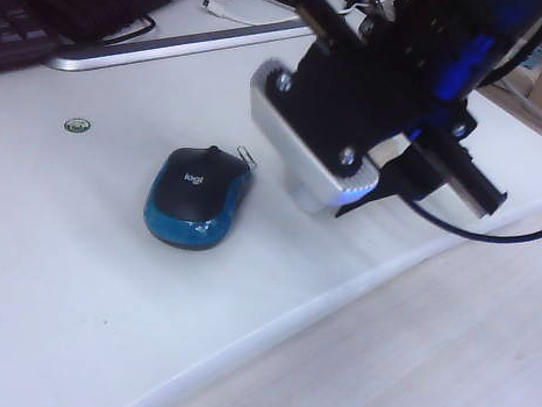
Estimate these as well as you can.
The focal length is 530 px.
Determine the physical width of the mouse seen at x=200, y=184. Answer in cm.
Roughly 5.6 centimetres.
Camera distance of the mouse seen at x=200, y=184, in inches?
Roughly 13.2 inches.
